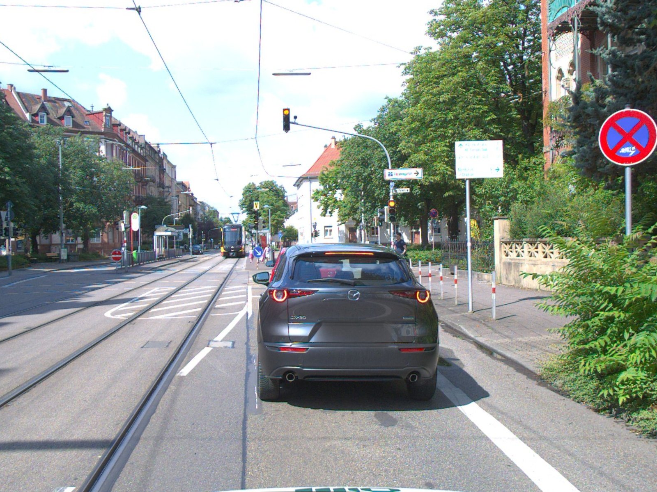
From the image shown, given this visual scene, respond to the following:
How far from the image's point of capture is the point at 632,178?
533 inches

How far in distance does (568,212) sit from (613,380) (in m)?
11.3

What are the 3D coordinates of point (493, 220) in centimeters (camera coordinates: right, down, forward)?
(552, -81, 2230)

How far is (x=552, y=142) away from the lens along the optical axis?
1026 inches

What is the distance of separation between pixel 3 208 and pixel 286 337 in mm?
47580

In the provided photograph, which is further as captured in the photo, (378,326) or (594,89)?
(594,89)

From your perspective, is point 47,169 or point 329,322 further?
point 47,169

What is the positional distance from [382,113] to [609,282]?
128 ft

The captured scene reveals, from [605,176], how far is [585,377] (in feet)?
26.8

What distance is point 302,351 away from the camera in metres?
5.98

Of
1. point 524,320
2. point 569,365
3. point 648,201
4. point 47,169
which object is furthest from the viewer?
point 47,169

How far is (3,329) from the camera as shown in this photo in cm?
1253

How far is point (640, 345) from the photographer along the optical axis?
6119mm

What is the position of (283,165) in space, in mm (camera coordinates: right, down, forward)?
(-4081, -7101, 60662)

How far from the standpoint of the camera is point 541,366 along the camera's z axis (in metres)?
8.45

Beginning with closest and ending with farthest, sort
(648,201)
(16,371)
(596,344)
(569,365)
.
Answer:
(596,344) < (569,365) < (16,371) < (648,201)

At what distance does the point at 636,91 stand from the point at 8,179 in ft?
136

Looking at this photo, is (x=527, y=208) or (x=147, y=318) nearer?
(x=147, y=318)

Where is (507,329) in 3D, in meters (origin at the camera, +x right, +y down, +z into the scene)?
(3.19, 1.42, 11.90)

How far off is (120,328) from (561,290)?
820 cm

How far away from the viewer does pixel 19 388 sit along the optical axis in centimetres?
713

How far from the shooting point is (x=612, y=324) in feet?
21.5

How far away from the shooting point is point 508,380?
25.6 ft
